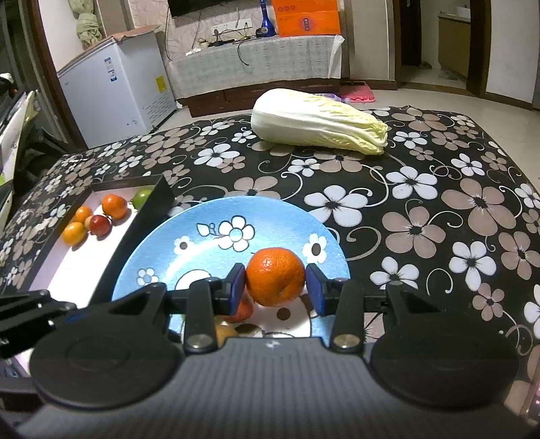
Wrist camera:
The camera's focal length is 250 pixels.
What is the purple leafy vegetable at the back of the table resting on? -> The leafy vegetable is pale yellow and white rather than purple, and it rests on a floral tablecloth.
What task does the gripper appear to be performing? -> Picking or placing an orange fruit
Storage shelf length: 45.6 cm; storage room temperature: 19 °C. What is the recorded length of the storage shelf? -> The recorded length of the storage shelf is 45.6 cm.
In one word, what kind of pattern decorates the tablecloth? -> Floral
Say the depth of the surface at (292,187). Measure in cm. A rough figure will do. -> It's roughly 31 cm from the lens.
